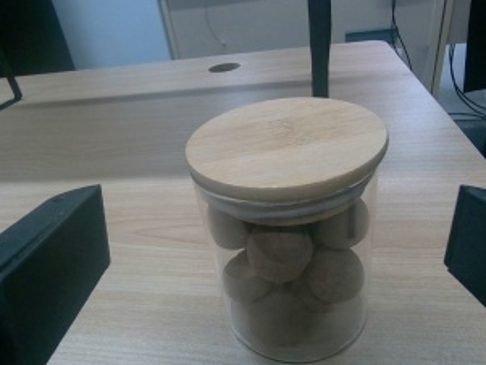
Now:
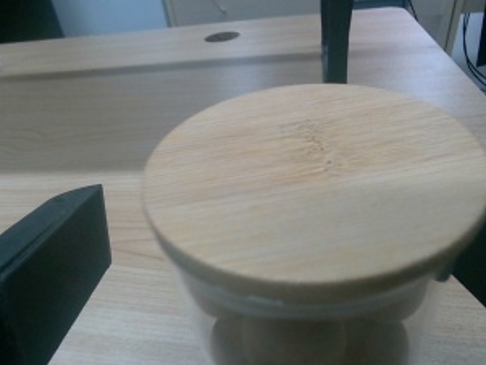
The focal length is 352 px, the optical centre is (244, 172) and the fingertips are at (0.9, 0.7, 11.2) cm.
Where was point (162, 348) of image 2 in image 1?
[184, 299]
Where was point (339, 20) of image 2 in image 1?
[320, 43]
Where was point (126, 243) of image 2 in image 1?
[153, 230]
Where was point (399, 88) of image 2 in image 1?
[377, 104]
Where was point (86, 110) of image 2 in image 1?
[107, 129]
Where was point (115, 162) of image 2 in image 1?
[137, 171]
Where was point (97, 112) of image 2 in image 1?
[117, 131]
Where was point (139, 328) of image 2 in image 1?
[166, 287]
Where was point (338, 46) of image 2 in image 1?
[320, 70]
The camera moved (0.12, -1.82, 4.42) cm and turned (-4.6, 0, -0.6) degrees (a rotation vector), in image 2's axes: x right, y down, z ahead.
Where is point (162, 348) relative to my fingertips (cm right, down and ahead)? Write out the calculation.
In image 1: (184, 299)
Lens distortion: small
Without the rotation = (184, 299) rotated by (4.6, 0, 0.6) degrees = (184, 267)
Disparity in y = 267 - 348 = -81 px
Pixels from centre = 267 - 172 = 95 px
Depth = (focal length * move down - pixels from centre * move ahead) / disparity = (352 * (-1.82) - 95 * 4.42) / (-81) = (-640.64 - 419.9) / (-81) = -1060.54 / (-81) = 13.1 cm
Right of the camera = (x - centre x) * depth / focal length = (162 - 244) * 13.1 / 352 = -3.1 cm
Down from the camera = (y - centre y) * depth / focal length = (348 - 172) * 13.1 / 352 = 6.5 cm
From the fingertips = (right, down, depth) - fingertips = (-3.1, 6.5, 13.1) - (0.9, 0.7, 11.2) = (-4.0, 5.8, 1.9) cm
Between the fingers? no
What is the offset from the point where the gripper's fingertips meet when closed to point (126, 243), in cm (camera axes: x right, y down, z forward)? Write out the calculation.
In image 1: (153, 230)
Lens distortion: small
Without the rotation = (153, 230) rotated by (4.6, 0, 0.6) degrees = (153, 200)
Disparity in y = 200 - 243 = -43 px
Pixels from centre = 200 - 172 = 28 px
Depth = (focal length * move down - pixels from centre * move ahead) / disparity = (352 * (-1.82) - 28 * 4.42) / (-43) = (-640.64 - 123.76) / (-43) = -764.4 / (-43) = 17.8 cm
Right of the camera = (x - centre x) * depth / focal length = (126 - 244) * 17.8 / 352 = -6.0 cm
Down from the camera = (y - centre y) * depth / focal length = (243 - 172) * 17.8 / 352 = 3.6 cm
From the fingertips = (right, down, depth) - fingertips = (-6.0, 3.6, 17.8) - (0.9, 0.7, 11.2) = (-6.9, 2.9, 6.6) cm
Between the fingers? no
